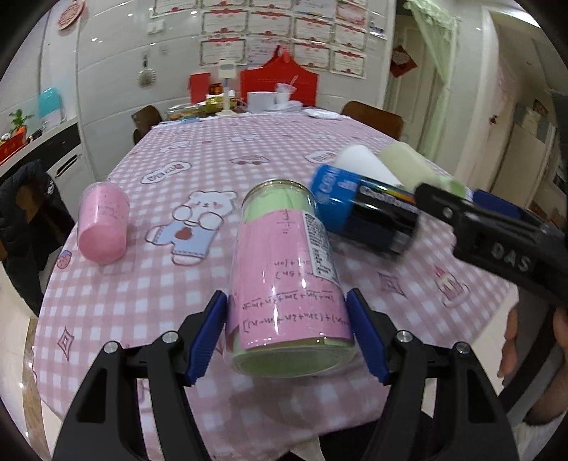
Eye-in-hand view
Q: Quick one: depth of point (x=245, y=105)?
[a] 0.92 meters [b] 0.43 meters
A: a
Q: Please verify whether the lens is less than 0.05 meters from point (x=320, y=378).
[a] Yes [b] No
A: b
Q: Is point (x=372, y=71) nearer to the point the photo was taken from than point (x=399, y=241)?
[a] No [b] Yes
A: a
Q: Please tell me the depth of point (x=325, y=267) as seen from the camera.
[a] 0.11 meters [b] 0.21 meters [c] 0.41 meters [d] 0.06 meters
A: a
Q: Need the farther of point (x=429, y=153) and point (x=119, y=289) from the camera.
[a] point (x=119, y=289) [b] point (x=429, y=153)
A: b
